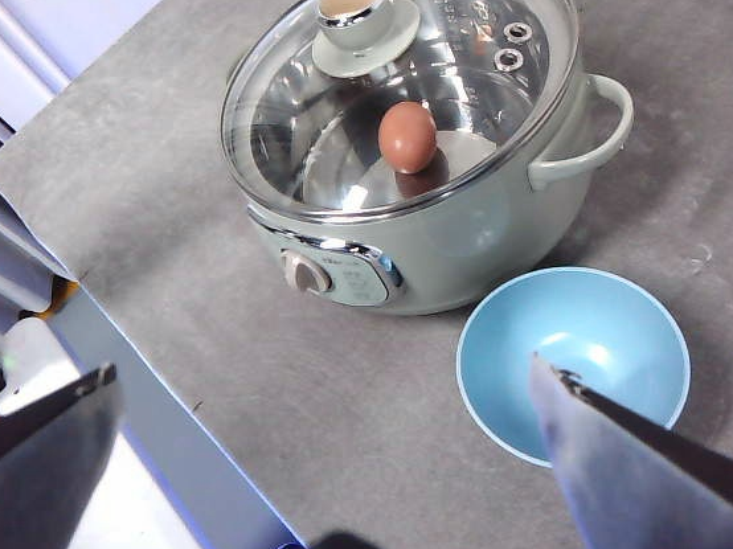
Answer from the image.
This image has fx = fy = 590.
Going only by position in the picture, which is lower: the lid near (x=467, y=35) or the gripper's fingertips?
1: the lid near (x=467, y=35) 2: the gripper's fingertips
2
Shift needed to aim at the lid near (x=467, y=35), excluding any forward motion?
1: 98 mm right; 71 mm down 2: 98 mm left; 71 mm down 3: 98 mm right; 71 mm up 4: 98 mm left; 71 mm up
3
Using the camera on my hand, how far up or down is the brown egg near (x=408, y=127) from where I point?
11 mm up
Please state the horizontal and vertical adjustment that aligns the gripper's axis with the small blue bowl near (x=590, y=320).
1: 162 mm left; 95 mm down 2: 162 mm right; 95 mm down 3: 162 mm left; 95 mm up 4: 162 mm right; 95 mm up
2
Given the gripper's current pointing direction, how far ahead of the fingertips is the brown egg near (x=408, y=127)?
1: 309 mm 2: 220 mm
1
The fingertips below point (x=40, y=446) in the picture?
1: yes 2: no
2
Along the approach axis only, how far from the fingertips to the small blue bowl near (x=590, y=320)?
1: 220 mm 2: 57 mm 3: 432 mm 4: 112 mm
1
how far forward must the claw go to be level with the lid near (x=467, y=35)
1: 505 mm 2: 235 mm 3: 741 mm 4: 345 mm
4
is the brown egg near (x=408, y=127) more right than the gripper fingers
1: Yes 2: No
1
